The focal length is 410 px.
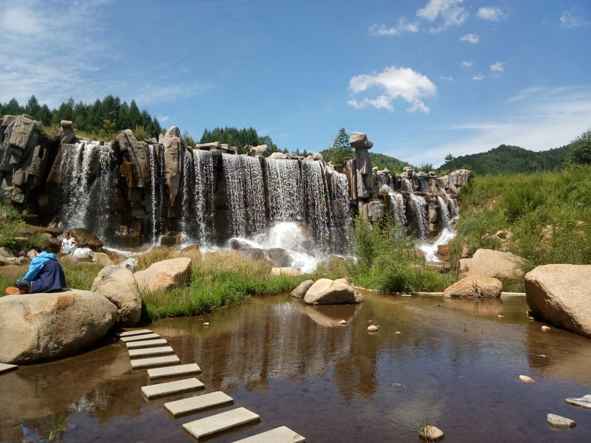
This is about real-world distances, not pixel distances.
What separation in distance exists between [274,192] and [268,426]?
1883 cm

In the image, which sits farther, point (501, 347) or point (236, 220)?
point (236, 220)

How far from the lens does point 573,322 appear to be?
22.7ft

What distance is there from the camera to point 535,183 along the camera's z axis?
91.2 feet

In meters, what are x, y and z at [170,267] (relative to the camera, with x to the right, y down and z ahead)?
(-2.87, 1.07, 9.40)

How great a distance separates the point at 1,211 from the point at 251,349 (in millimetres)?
15303

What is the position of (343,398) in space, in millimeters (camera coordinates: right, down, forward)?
(488, 1786, 4121)

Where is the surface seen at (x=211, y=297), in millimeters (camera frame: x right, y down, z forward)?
(-1814, 1647, 8844)

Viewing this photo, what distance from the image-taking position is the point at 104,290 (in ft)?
23.1

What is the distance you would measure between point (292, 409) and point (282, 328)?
11.1 feet

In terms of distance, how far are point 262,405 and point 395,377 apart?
168 centimetres

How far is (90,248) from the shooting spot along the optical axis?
14258mm

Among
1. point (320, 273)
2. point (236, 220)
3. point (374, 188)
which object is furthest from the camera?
point (374, 188)

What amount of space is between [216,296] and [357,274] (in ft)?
18.5

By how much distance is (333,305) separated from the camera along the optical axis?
9734 mm

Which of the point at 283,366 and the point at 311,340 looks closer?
the point at 283,366

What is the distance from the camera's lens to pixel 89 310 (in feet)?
18.6

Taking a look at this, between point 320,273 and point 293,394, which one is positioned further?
point 320,273

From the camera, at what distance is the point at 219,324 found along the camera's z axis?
750 cm

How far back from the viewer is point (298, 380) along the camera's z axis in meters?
4.67

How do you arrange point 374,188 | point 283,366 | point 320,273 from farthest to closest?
point 374,188 → point 320,273 → point 283,366

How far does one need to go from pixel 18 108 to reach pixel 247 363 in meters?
59.6

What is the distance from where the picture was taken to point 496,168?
62.6 meters
